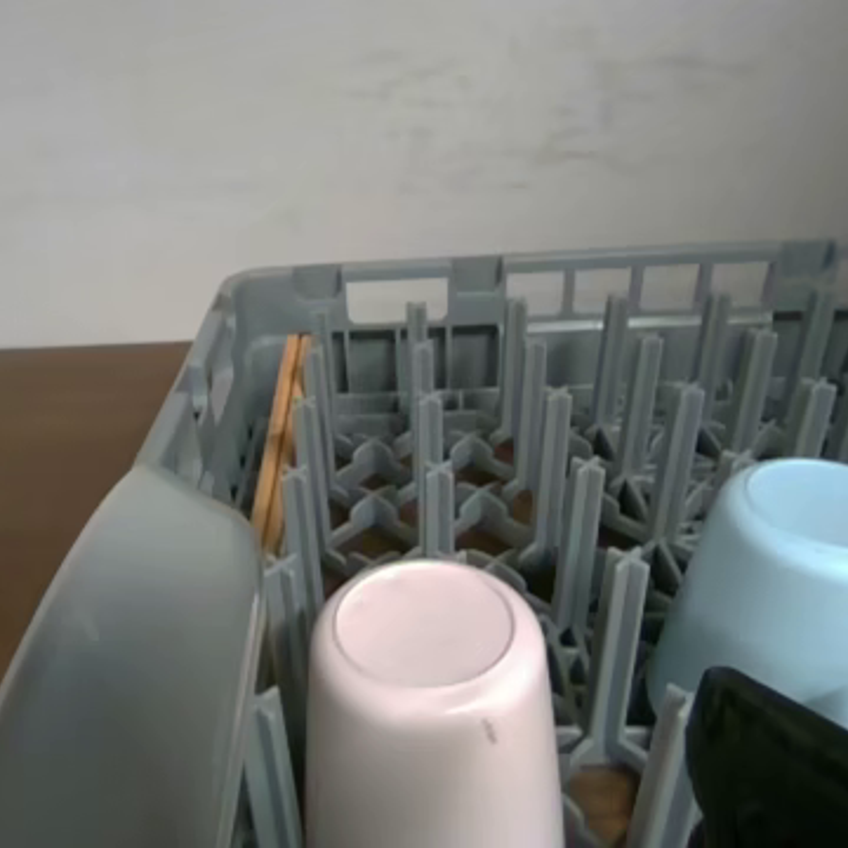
[request] gripper axis vs the pink cup @ (432, 672): inside 1.1 inches?
[reply] no
[request] Robot self-check: advance 1.7 inches in gripper direction; still short of the pink cup @ (432, 672)?
[reply] yes
